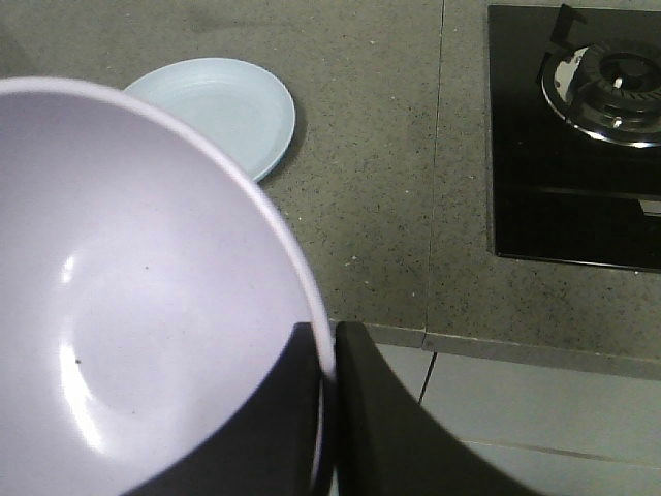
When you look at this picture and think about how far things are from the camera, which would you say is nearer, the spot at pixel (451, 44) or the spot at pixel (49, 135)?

The spot at pixel (49, 135).

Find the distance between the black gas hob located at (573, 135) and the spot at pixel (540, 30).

18.7 cm.

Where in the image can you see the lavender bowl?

(135, 311)

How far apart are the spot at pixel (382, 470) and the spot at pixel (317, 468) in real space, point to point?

4.1 cm.

